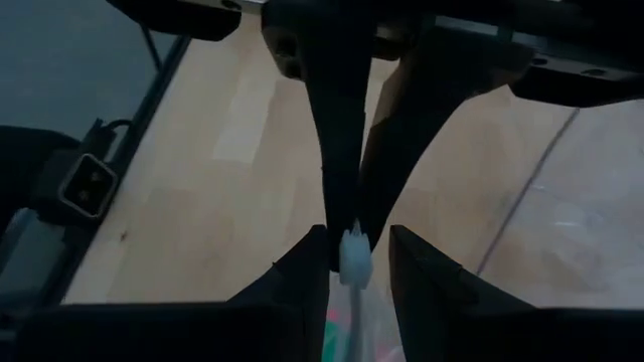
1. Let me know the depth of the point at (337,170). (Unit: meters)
0.099 meters.
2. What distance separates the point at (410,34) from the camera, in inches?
3.6 inches.
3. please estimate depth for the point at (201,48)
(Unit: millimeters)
396 millimeters.
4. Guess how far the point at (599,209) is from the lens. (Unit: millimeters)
293 millimeters.
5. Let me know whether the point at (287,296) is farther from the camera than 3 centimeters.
Yes.
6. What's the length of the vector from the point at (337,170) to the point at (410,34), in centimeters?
4.3 centimeters.
